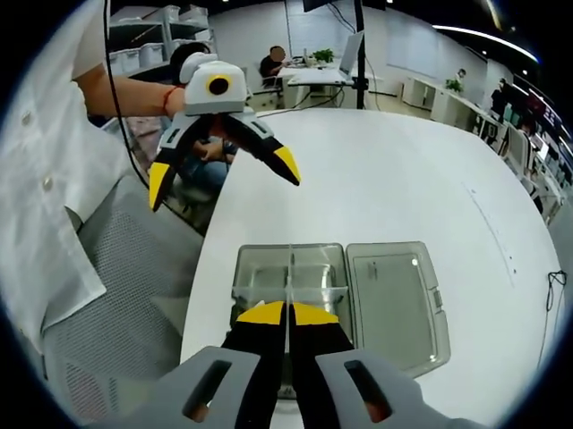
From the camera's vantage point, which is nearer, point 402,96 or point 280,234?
point 280,234

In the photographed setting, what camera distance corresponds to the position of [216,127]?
235 millimetres

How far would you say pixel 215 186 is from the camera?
0.875 metres

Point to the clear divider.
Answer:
(288, 275)

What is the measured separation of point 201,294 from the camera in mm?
218

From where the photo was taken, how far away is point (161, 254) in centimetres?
21.4

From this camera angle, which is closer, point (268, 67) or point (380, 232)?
point (380, 232)

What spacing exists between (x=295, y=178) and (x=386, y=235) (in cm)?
16.1

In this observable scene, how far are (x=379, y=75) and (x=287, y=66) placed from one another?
2540 mm

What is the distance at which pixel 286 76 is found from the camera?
1.606m

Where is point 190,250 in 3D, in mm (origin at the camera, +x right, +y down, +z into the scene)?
(-147, 49, 259)

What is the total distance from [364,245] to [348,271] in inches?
1.56

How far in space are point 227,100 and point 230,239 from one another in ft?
0.638

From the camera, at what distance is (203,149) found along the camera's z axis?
2.661ft

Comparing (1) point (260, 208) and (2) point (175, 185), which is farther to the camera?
(2) point (175, 185)

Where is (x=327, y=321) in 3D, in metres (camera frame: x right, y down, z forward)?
(0.021, 0.052, 0.085)

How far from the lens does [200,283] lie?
0.750 feet

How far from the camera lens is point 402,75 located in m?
3.001
